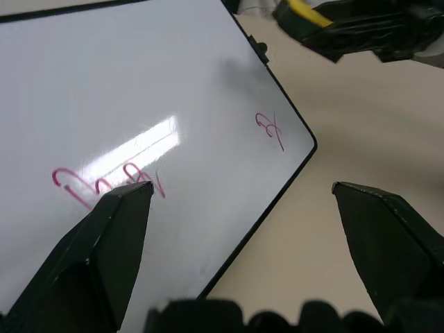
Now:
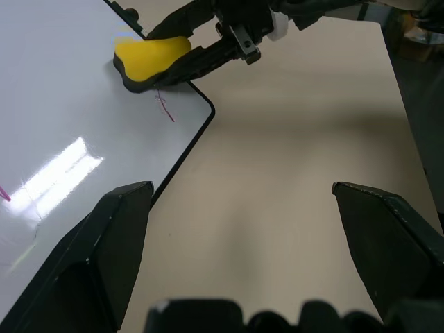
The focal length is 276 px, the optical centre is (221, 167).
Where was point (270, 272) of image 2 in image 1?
hidden
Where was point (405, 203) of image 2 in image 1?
on the gripper
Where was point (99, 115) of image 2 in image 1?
[227, 136]
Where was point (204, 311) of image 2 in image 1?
on the gripper
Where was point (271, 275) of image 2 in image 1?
hidden
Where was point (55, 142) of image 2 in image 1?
[194, 155]
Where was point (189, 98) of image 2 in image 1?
[297, 130]
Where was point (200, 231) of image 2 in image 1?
[299, 262]
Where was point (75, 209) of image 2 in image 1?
[202, 218]
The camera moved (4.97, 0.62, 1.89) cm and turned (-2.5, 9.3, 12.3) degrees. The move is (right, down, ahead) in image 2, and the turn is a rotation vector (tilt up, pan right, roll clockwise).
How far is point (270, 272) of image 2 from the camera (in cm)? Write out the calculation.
Match in image 1: hidden, so can't triangulate
Depth by eye: about 16.6 cm
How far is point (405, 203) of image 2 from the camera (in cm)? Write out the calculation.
Match in image 1: it moves with the camera, so can't triangulate
Depth by eye: about 7.3 cm
